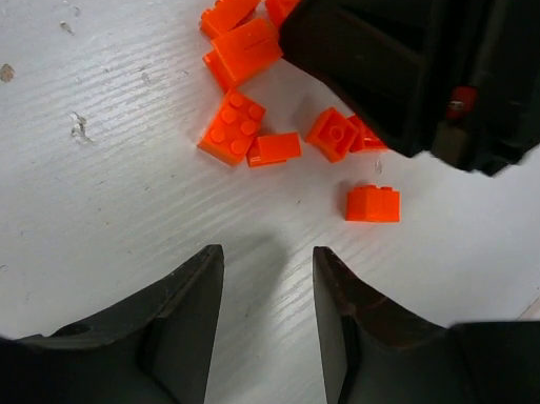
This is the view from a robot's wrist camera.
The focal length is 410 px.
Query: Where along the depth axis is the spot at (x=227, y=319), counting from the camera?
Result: roughly 15.6 cm
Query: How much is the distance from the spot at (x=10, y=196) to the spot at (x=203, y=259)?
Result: roughly 6.6 cm
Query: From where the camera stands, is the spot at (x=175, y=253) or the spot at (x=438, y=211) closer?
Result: the spot at (x=175, y=253)
